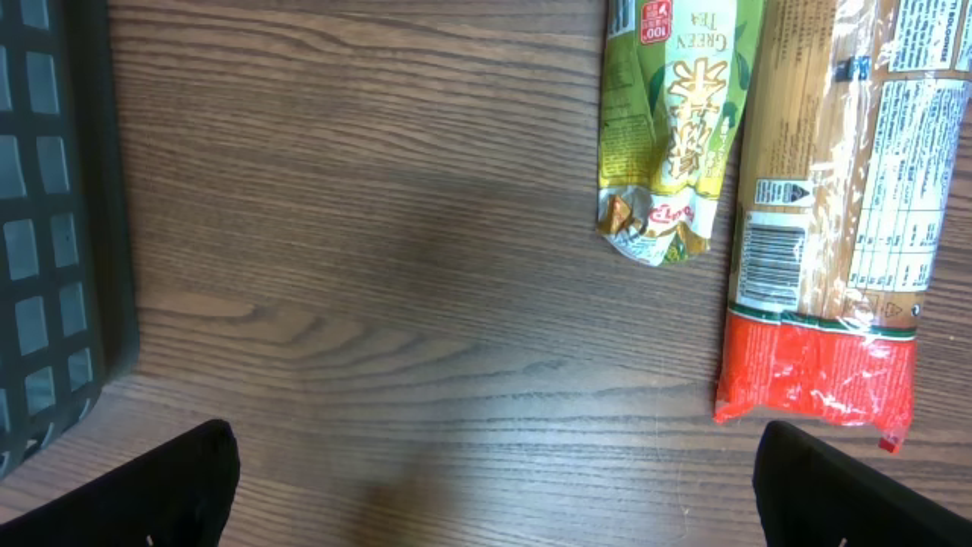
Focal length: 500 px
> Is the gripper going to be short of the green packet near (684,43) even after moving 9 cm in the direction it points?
yep
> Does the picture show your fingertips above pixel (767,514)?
yep
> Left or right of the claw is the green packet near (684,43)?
right
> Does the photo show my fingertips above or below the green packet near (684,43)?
below
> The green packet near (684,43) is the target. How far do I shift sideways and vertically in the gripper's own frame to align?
7.5 cm right; 7.0 cm up
